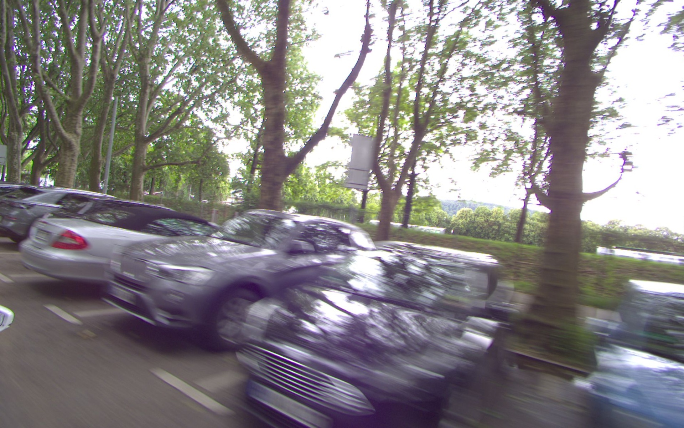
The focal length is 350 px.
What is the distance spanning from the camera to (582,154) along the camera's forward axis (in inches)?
234

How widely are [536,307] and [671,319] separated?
2537mm

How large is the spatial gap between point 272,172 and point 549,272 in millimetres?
6701

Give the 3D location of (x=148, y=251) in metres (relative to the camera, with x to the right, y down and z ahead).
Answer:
(-2.11, 0.30, 3.81)

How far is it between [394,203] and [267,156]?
7784 millimetres

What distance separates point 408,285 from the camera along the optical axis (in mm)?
4421

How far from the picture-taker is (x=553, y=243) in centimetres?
592

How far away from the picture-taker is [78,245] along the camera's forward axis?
4.82m

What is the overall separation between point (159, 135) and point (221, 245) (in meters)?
28.1

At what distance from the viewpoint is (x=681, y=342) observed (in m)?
3.24

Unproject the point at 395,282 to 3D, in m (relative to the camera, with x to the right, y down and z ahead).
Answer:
(0.66, 0.72, 4.48)

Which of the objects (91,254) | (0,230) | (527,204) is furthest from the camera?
(527,204)

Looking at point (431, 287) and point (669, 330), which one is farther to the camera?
point (431, 287)

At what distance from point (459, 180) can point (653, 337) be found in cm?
2286

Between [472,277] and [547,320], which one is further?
[547,320]

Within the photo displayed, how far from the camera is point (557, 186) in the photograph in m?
5.92

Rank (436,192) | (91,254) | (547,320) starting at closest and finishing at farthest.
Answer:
(91,254), (547,320), (436,192)

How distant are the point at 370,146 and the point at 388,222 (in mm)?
7426

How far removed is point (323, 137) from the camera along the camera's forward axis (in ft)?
31.4

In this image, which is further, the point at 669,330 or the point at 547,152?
the point at 547,152

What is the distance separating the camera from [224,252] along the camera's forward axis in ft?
13.0

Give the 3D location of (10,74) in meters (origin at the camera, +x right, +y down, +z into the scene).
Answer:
(-19.16, -8.23, 20.22)

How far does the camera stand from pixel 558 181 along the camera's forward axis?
594 cm
